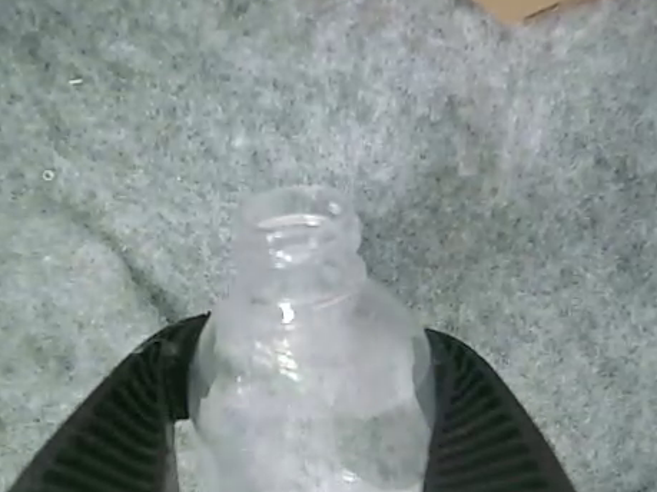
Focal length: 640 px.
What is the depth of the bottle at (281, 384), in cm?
11.9
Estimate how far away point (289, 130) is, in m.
0.161
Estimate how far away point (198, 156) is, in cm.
16.1
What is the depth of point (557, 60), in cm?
16.1
